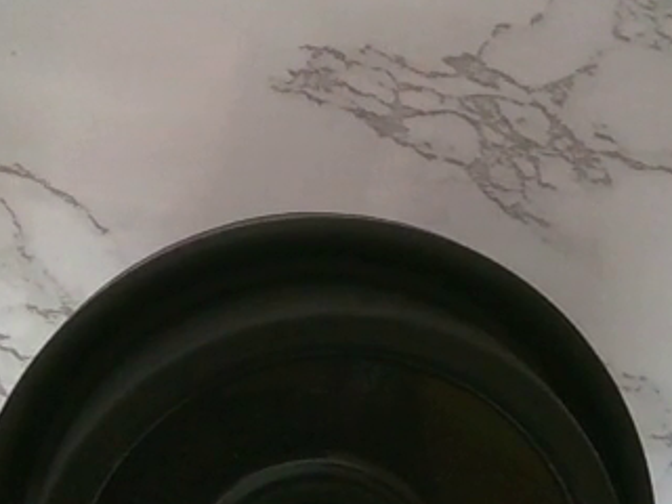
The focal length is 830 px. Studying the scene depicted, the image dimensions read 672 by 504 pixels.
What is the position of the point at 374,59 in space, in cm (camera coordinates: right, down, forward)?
(0.8, -3.8, 16.5)

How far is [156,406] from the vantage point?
9.4cm

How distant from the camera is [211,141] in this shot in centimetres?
17.1

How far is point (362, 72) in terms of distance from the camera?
16.5cm

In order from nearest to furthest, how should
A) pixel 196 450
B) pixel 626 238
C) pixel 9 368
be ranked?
pixel 196 450 → pixel 626 238 → pixel 9 368

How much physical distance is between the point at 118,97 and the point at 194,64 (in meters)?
0.02

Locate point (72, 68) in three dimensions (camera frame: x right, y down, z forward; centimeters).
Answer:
(-5.7, -4.0, 17.7)

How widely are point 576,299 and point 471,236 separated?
0.075 feet

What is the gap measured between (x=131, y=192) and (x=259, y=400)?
0.297 ft

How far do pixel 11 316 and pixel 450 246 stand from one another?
11.1 centimetres

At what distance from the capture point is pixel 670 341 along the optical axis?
156 mm

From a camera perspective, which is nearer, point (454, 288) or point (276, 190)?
point (454, 288)

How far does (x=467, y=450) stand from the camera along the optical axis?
10.1 centimetres

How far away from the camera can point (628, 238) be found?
0.515ft

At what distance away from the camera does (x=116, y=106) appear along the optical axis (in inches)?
6.88

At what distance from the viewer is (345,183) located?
0.545 ft

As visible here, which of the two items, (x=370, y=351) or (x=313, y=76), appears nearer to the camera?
(x=370, y=351)

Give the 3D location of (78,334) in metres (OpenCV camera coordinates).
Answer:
(-0.034, 0.011, 0.106)

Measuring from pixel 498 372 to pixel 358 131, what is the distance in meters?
0.08

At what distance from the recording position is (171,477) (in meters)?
0.10

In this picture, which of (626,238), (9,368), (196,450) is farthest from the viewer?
(9,368)

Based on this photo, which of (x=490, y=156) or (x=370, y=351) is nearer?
(x=370, y=351)

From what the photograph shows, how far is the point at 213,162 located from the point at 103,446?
0.09m
